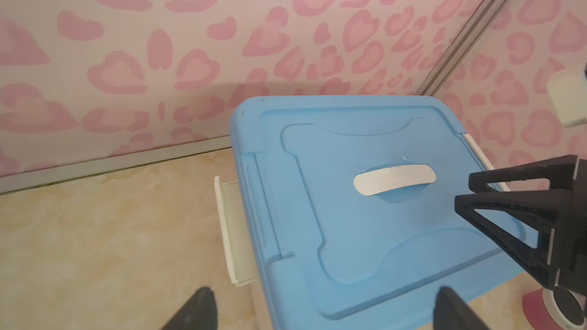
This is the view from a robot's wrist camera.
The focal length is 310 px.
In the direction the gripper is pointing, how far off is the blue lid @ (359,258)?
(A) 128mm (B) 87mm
(A)

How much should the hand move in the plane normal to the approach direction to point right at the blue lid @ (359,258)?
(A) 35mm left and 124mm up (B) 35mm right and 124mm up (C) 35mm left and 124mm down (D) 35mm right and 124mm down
(D)

